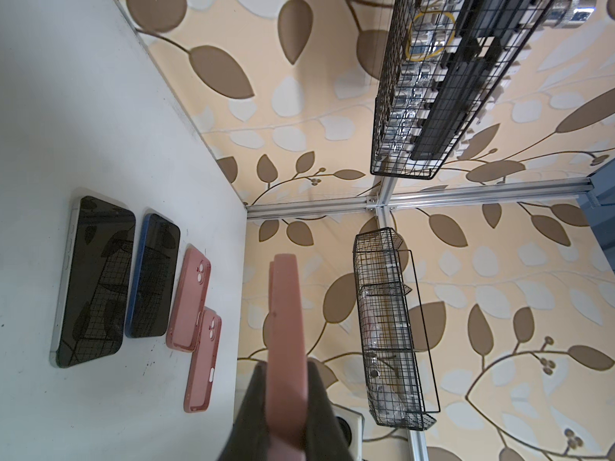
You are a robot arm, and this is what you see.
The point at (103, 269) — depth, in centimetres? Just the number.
24.5

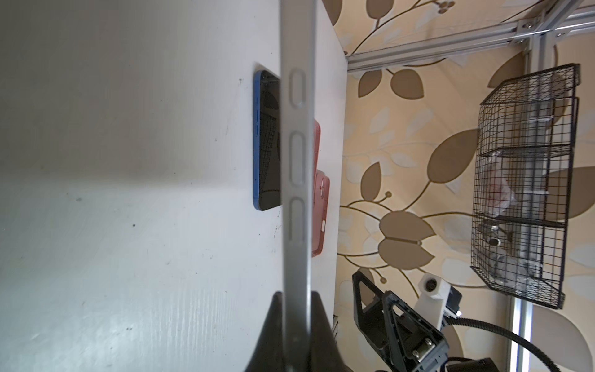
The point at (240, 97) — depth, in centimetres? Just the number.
20.4

